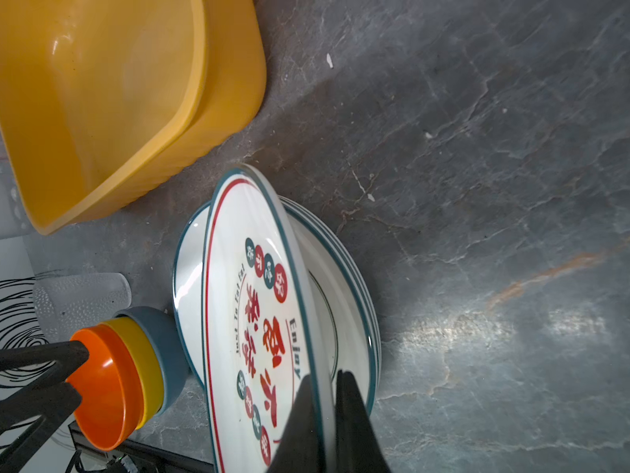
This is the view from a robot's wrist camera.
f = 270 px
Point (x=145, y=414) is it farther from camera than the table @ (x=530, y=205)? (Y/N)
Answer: Y.
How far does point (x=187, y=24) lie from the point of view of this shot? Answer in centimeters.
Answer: Looks like 23.0 cm.
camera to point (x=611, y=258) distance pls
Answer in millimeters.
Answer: Estimated at 119 mm.
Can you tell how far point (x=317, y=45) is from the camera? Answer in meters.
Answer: It's roughly 0.178 m from the lens.
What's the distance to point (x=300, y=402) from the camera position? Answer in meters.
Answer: 0.077 m or so.
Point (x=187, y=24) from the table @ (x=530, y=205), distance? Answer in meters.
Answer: It's about 0.287 m.
